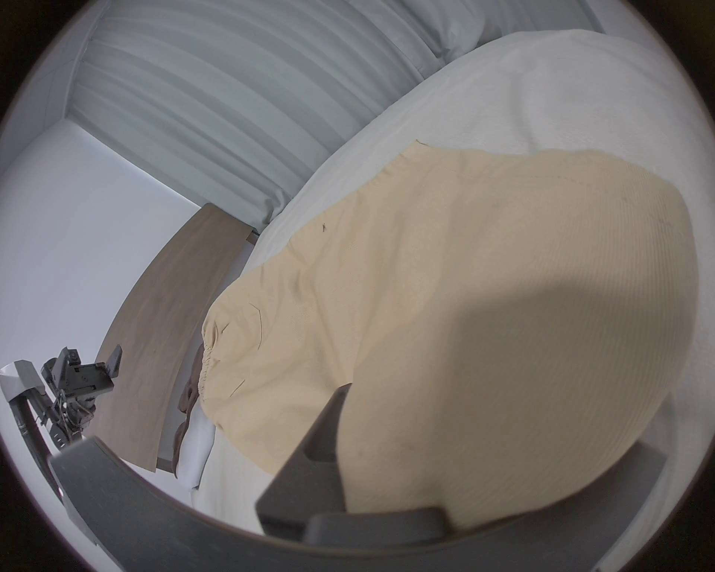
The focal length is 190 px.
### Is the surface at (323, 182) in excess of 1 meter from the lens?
no

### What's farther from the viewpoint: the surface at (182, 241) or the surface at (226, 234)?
the surface at (226, 234)

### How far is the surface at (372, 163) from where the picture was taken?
0.300 meters

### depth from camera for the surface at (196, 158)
0.824 meters

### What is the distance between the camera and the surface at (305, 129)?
0.832 meters

